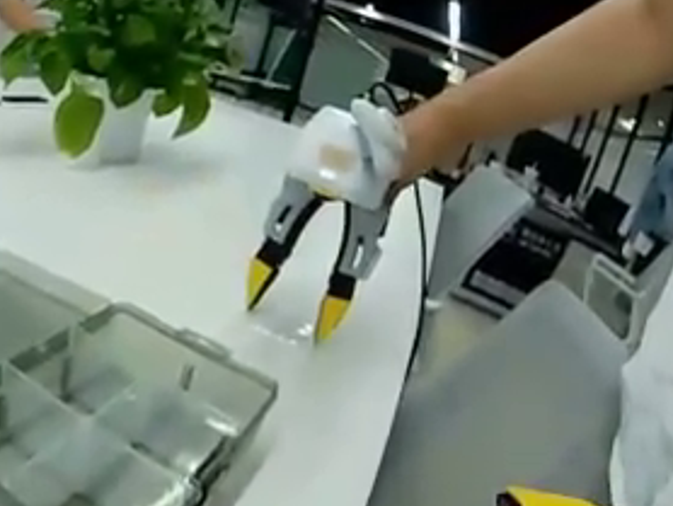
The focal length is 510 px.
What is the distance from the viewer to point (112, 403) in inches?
10.97

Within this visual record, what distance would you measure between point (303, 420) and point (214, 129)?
1.08 m

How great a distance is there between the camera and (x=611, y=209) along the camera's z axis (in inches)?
124.83

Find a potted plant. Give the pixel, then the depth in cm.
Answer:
(124,61), 62.7 cm

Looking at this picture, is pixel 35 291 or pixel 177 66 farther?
pixel 177 66

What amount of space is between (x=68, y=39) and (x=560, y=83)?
61.0 centimetres

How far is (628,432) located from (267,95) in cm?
224.8

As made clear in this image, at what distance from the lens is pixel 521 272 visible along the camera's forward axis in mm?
2989

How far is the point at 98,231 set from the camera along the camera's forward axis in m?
0.49

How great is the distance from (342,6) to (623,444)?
18.141ft

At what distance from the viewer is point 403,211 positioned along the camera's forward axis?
1.15 meters

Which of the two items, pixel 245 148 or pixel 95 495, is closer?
pixel 95 495

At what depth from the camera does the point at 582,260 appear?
106.71 inches

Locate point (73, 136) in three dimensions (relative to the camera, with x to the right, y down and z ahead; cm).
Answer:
(-35.2, -16.6, 62.1)

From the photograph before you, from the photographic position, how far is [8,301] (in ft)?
0.95

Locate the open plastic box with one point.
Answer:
(73, 412)

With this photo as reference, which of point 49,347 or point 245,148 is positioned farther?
point 245,148

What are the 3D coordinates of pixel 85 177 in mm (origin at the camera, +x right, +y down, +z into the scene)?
(-335, -107, 628)

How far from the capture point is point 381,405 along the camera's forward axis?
1.322ft
